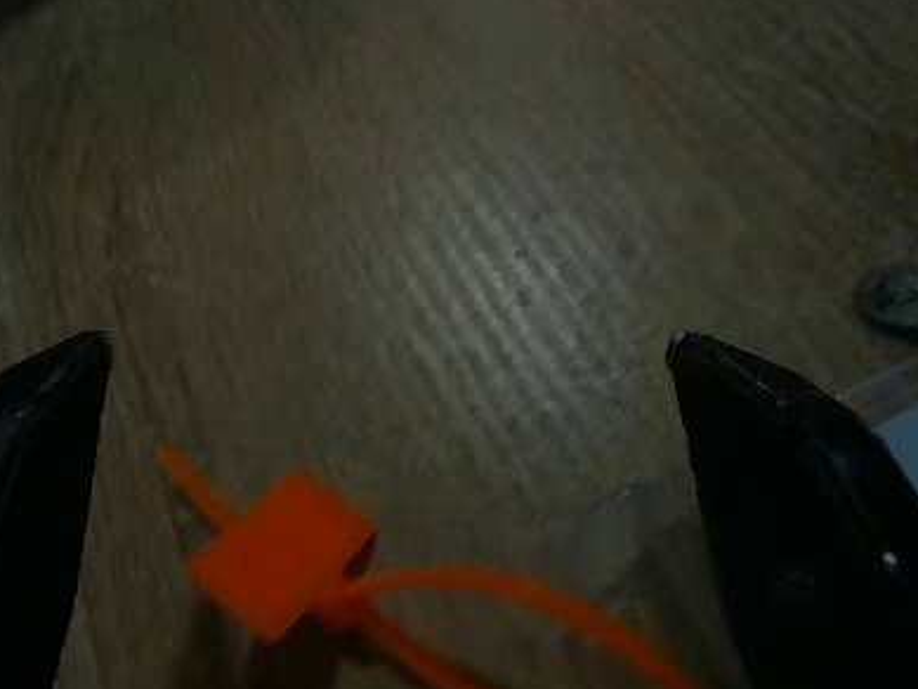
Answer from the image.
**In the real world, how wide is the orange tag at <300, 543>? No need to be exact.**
Roughly 2 cm.

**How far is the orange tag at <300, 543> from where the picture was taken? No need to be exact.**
Roughly 13 cm.

